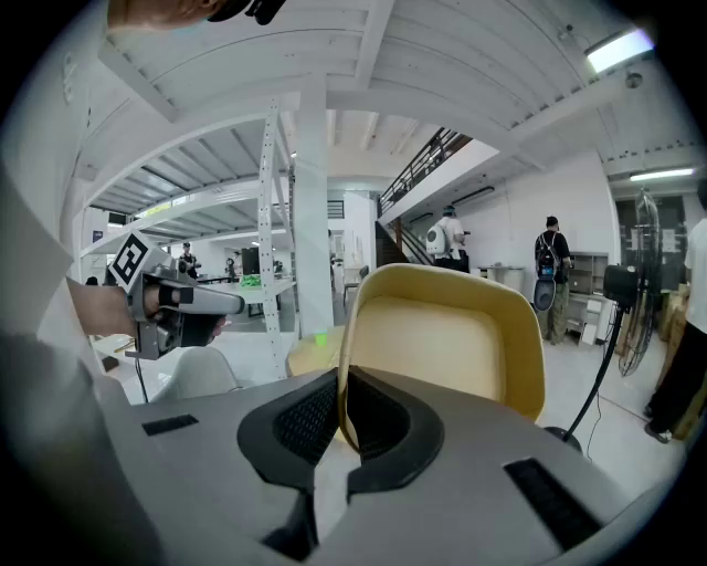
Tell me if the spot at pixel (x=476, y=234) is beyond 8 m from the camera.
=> No
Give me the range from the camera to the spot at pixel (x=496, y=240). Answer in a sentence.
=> The range from the camera to the spot at pixel (x=496, y=240) is 2.99 m.
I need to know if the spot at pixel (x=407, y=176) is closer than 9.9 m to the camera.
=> Yes
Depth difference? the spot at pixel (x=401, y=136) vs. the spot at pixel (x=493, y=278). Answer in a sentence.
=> From the viewpoint, the spot at pixel (x=401, y=136) is farther than the spot at pixel (x=493, y=278) by approximately 1.94 m.
